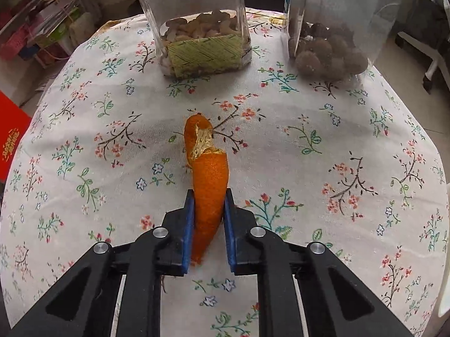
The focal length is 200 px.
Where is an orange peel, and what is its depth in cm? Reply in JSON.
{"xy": [208, 175], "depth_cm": 11.1}
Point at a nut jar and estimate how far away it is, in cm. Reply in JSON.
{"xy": [197, 15], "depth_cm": 12.6}
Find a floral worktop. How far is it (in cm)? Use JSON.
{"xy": [84, 138], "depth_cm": 17.1}
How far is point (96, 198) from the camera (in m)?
0.143
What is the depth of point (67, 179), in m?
0.155
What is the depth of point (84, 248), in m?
0.125
